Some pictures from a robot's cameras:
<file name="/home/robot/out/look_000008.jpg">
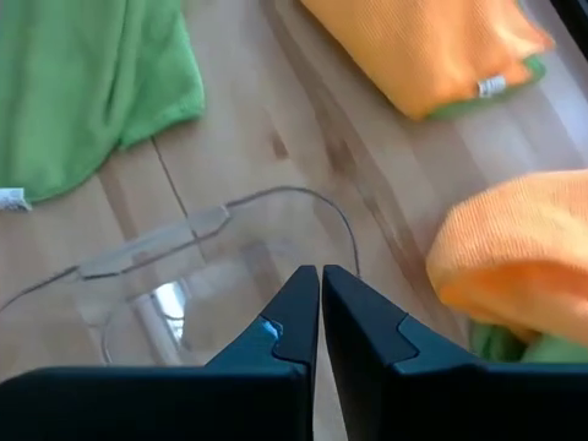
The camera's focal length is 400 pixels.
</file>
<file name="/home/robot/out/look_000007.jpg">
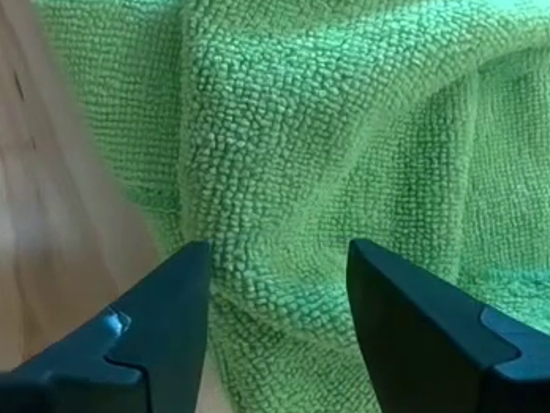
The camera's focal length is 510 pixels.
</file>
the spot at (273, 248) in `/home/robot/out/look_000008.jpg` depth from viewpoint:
11.2 in
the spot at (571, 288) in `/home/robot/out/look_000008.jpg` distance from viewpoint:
8.8 in
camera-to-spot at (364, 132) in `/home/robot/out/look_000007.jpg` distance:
4.7 in
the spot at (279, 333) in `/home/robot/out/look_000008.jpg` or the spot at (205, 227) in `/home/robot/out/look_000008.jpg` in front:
the spot at (279, 333) in `/home/robot/out/look_000008.jpg`
